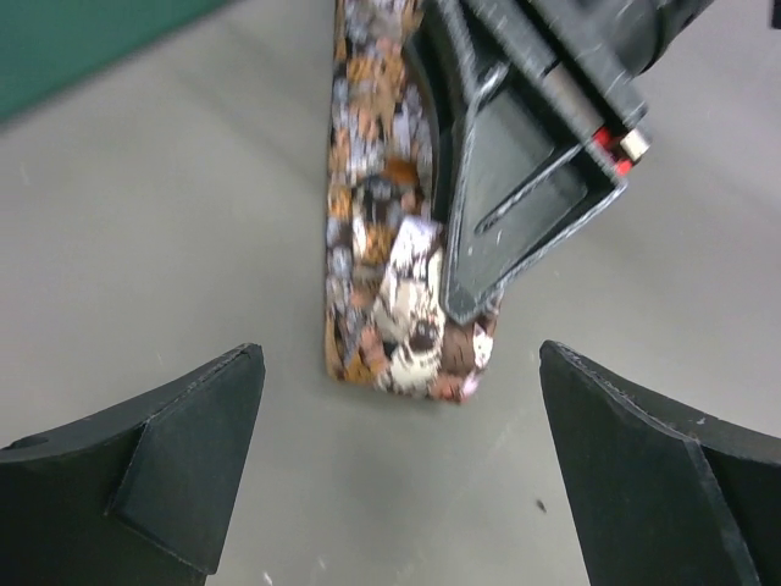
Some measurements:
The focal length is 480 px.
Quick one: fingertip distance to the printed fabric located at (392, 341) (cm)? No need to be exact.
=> 3cm
